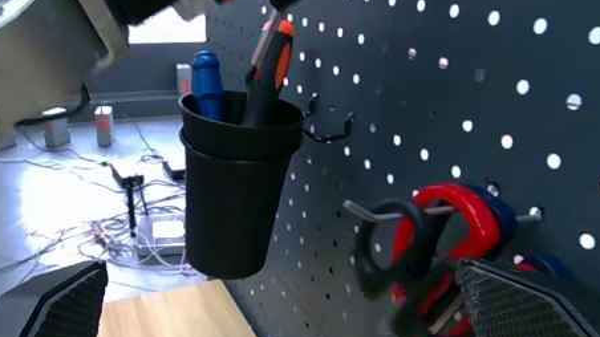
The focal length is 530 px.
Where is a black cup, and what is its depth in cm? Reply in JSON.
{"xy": [238, 165], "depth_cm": 31.5}
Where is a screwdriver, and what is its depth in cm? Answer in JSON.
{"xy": [264, 85], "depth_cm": 32.6}
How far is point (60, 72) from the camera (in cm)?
20.4
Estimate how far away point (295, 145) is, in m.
0.326
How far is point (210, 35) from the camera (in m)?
0.579
